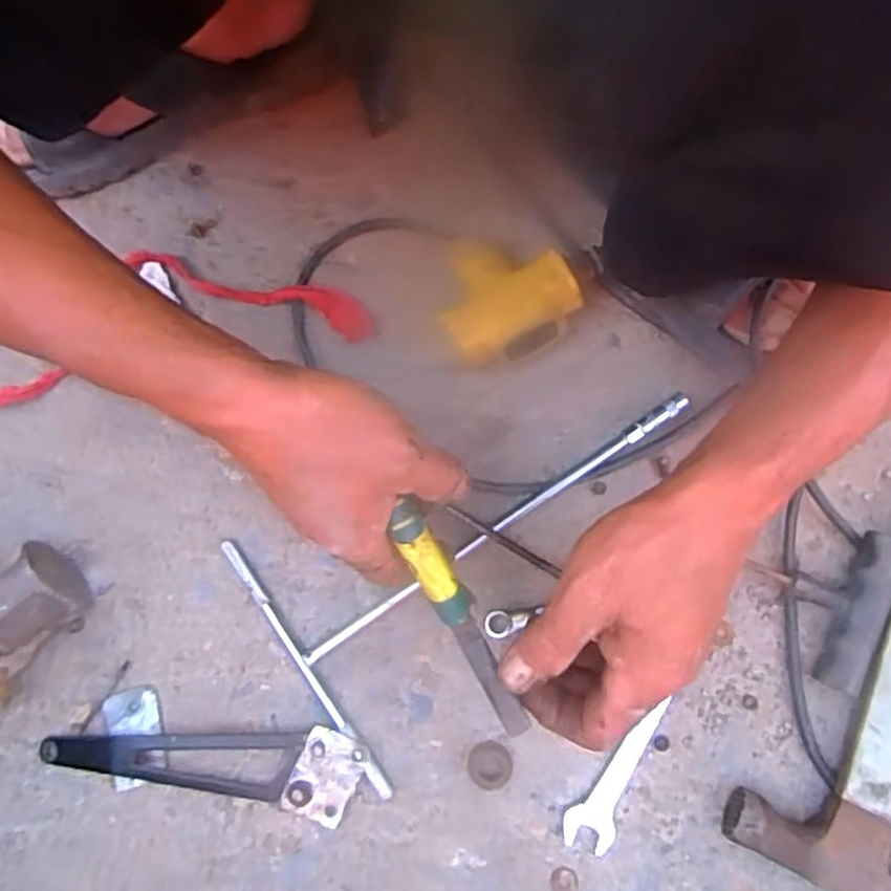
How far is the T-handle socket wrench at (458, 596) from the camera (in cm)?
46.1
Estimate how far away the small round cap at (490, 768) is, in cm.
43.0
